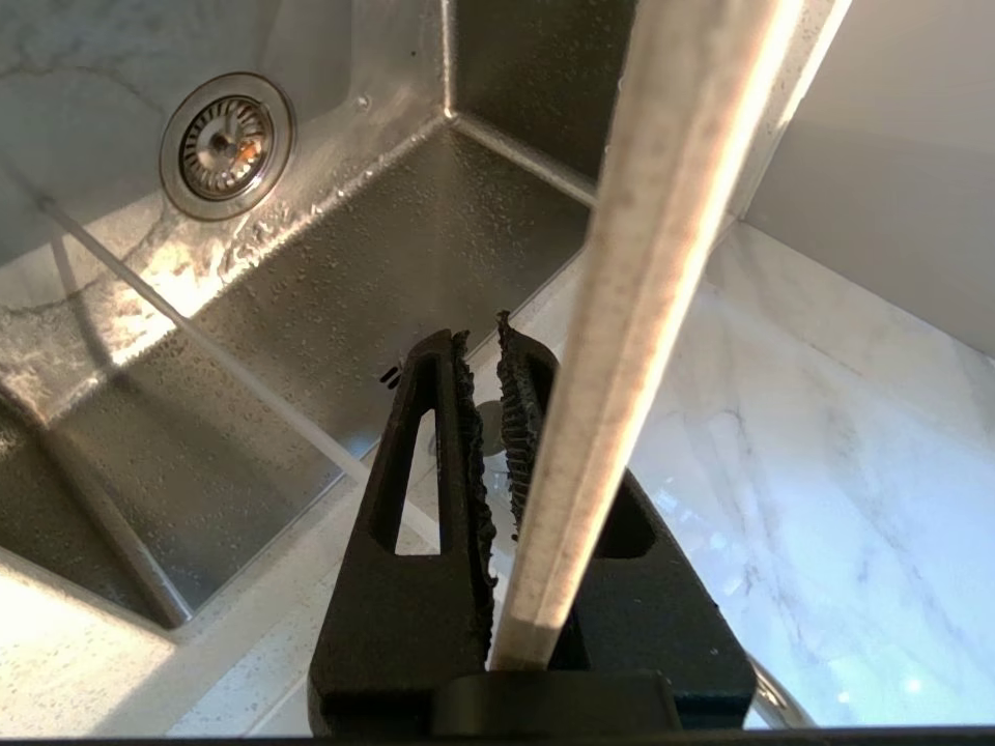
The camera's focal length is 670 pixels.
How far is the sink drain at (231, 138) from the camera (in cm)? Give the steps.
Real span ≈ 11.5 cm
Endpoints: (181, 208), (271, 84)
Span in the image = √((271 - 181)² + (208 - 84)²) = 153 px
Distance from the camera = focal length · real span / span in the image = 670 · 11.5 / 153 = 50.4 cm
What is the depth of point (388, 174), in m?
0.636
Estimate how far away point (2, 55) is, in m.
0.357
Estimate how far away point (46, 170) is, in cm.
41.2
